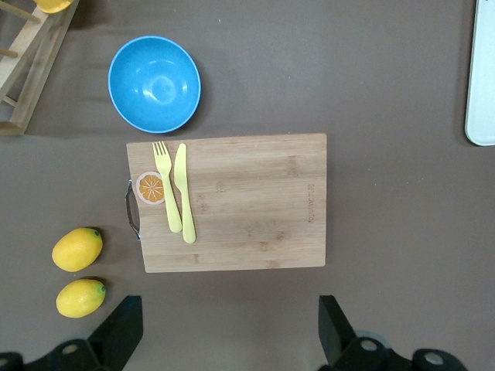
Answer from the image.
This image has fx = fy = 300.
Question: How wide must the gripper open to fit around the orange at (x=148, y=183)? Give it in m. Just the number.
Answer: 0.045

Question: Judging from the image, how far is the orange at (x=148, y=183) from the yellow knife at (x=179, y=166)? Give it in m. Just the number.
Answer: 0.061

